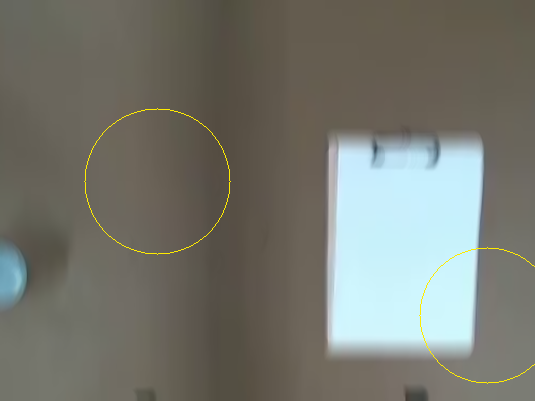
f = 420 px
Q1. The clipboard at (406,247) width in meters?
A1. 0.222

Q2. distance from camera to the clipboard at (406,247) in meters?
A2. 0.611

